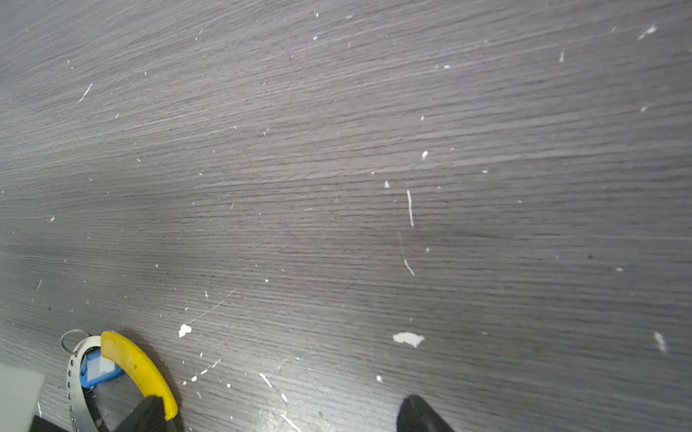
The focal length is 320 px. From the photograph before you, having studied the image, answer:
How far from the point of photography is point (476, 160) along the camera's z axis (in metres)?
0.16

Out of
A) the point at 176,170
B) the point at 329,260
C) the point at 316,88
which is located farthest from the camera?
the point at 176,170

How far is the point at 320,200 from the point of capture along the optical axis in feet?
0.58

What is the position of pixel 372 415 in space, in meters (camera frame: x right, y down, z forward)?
(0.011, 0.087, 0.149)

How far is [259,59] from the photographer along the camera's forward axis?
20.6cm

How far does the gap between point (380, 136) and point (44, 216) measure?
0.32 meters

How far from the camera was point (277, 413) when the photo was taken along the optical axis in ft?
0.53

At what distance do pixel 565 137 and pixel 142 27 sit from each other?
1.008 ft

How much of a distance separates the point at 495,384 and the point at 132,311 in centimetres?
22.1

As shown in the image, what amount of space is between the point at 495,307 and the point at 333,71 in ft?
0.46

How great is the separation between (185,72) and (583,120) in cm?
23.6

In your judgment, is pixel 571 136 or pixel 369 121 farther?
pixel 369 121

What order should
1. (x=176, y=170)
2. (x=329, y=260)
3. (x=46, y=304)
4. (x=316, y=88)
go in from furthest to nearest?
1. (x=46, y=304)
2. (x=176, y=170)
3. (x=316, y=88)
4. (x=329, y=260)

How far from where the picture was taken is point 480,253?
151 millimetres

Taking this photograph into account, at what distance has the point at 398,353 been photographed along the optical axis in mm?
152

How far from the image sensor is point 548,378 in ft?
0.45

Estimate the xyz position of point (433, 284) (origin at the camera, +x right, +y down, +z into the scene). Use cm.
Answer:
(3.7, 3.0, 15.3)

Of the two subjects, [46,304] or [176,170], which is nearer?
[176,170]

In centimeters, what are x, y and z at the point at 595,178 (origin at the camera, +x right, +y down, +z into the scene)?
(9.3, -1.3, 14.6)

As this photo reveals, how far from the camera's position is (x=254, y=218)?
0.19 m

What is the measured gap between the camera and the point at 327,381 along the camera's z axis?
157 mm

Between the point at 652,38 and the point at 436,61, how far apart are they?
7.4 centimetres

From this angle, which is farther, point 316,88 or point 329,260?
point 316,88
